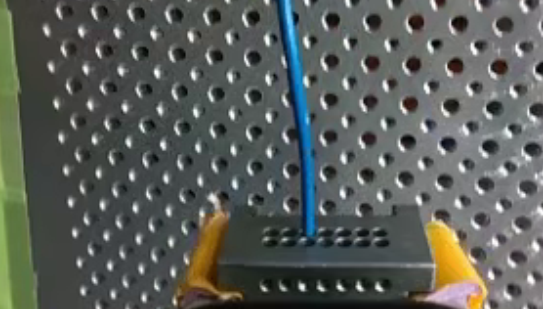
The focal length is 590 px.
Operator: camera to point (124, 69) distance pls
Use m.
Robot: 0.32 meters
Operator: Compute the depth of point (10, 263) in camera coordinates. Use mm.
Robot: 382 millimeters
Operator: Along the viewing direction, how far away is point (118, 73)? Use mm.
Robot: 321 millimeters
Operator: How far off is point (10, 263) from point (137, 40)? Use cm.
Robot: 17 centimeters
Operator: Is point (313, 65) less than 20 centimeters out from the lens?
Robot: No
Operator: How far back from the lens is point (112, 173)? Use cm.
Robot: 34 centimeters
